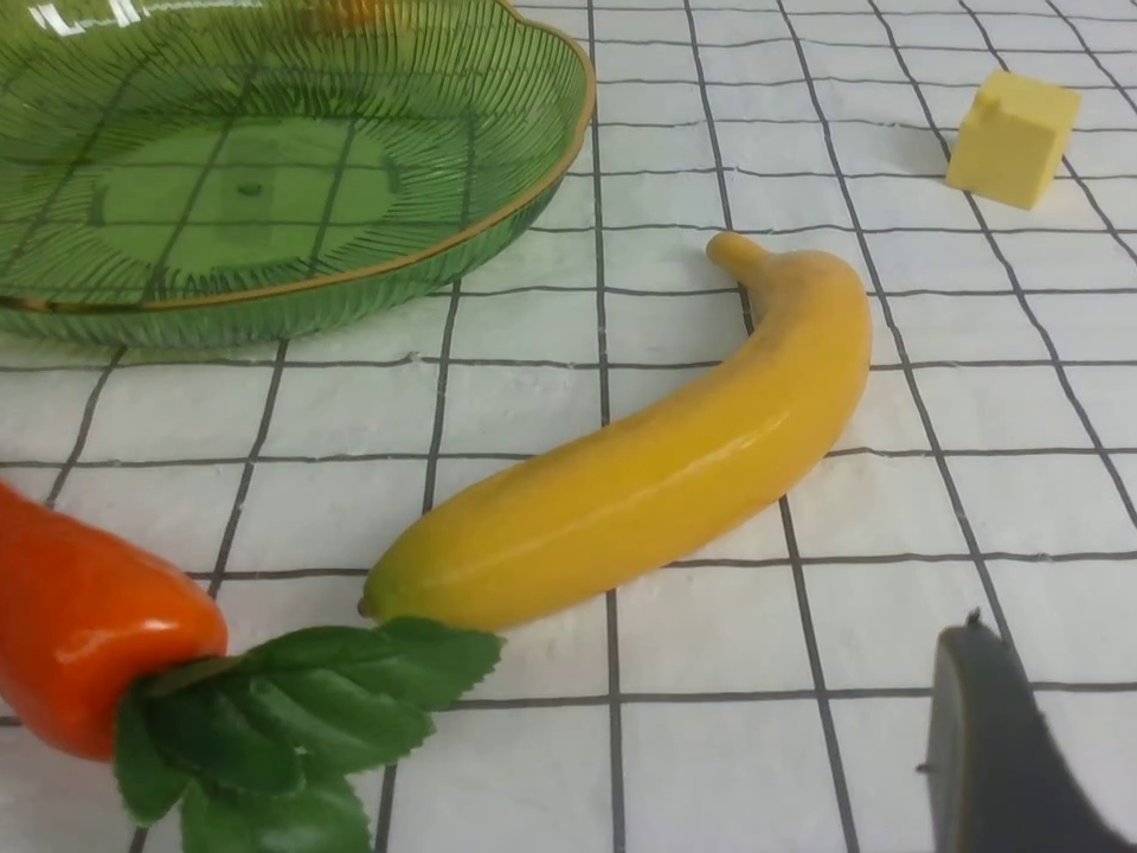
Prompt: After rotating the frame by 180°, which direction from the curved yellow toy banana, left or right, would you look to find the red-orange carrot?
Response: right

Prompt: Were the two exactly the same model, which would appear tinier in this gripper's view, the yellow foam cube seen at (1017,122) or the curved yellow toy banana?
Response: the yellow foam cube

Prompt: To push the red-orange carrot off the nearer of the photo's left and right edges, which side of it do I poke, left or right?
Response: right

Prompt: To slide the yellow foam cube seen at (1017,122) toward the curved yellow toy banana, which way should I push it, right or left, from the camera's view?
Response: left

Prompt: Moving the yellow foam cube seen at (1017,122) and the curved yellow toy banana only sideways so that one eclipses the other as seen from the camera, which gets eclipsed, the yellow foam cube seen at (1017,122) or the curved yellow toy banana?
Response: the yellow foam cube

